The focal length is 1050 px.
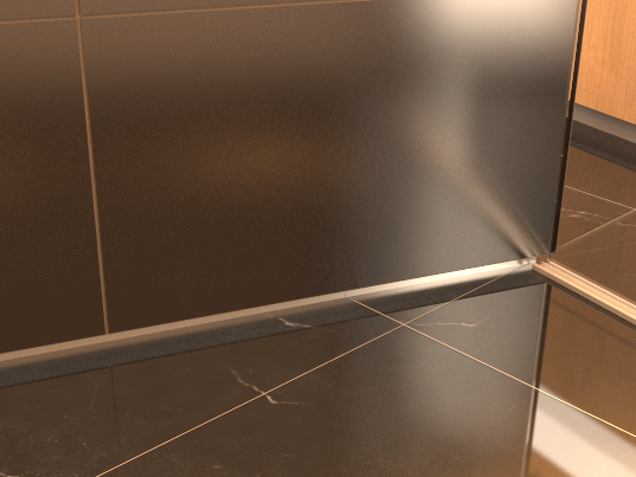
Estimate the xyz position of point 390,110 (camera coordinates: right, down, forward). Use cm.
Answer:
(21, -37, 302)

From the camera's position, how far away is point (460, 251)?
3313 mm

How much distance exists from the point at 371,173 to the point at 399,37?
1.32 ft

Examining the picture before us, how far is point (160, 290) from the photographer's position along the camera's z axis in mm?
2960

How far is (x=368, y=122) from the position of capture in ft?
9.85

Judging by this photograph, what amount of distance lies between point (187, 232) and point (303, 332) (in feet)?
1.50

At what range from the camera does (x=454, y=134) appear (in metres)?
3.13

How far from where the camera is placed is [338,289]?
10.5ft

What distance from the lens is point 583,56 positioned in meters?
3.14

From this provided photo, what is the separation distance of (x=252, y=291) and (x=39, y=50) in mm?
916

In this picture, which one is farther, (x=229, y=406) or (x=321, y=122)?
(x=321, y=122)

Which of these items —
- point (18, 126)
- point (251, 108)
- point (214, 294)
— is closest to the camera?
point (18, 126)

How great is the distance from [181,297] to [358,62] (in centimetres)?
82

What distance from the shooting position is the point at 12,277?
2.78 meters

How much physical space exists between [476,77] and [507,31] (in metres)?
0.16

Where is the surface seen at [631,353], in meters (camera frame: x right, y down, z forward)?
(0.91, 0.33, 2.98)

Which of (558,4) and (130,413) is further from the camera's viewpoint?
(558,4)

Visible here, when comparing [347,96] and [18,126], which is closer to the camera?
[18,126]

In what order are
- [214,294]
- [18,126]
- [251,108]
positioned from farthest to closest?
[214,294] > [251,108] > [18,126]

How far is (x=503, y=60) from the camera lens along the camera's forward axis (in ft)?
10.2

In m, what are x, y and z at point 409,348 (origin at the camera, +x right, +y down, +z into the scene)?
(0.26, 0.32, 3.00)

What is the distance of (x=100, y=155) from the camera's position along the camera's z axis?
274cm

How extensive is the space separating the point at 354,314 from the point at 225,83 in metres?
0.82
